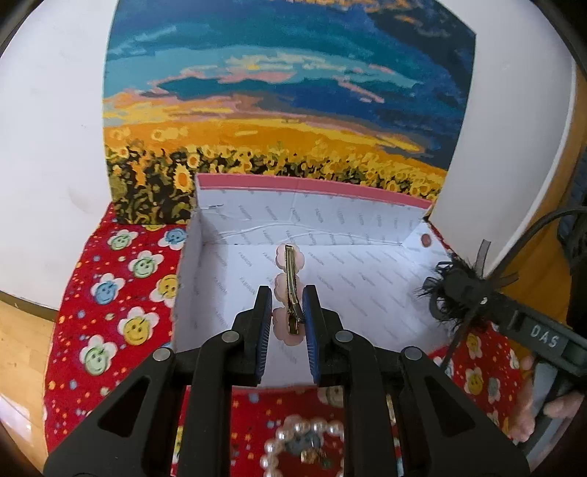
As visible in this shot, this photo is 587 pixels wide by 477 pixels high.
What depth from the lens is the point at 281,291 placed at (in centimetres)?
13.1

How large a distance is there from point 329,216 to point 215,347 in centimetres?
20.4

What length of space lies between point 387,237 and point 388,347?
0.505ft

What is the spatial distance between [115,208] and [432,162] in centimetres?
45.6

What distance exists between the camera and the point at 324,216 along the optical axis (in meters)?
0.248

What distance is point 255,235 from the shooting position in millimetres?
252

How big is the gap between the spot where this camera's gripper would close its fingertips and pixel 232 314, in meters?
0.083

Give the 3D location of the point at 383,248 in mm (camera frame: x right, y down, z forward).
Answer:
(133, 19, 292)

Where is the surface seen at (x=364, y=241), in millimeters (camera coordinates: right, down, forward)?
(103, 8, 288)

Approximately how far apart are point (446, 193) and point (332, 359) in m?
0.470

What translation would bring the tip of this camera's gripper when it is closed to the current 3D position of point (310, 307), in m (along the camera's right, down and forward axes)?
(0.011, -0.003, -0.034)

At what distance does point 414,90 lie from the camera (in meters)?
0.215

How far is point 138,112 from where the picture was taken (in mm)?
177

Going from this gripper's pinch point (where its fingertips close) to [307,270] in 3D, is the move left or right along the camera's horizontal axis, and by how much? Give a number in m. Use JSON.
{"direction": "right", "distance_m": 0.023}

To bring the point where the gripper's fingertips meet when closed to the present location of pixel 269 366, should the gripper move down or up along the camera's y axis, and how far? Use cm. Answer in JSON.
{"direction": "down", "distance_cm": 7.0}

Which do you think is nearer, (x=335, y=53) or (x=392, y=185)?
(x=335, y=53)

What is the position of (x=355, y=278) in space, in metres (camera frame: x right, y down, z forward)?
(0.077, 0.049, 0.244)

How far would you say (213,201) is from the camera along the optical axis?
0.210 metres

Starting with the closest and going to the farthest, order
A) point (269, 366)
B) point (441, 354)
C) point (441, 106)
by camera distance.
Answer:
point (269, 366) < point (441, 354) < point (441, 106)

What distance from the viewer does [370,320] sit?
8.10 inches

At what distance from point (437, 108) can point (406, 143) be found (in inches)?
3.15

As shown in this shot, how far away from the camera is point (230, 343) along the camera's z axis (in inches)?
2.77

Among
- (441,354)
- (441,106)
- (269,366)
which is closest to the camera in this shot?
(269,366)

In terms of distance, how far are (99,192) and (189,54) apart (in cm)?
25.1

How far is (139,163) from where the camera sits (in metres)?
0.210

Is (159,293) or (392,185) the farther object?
(392,185)
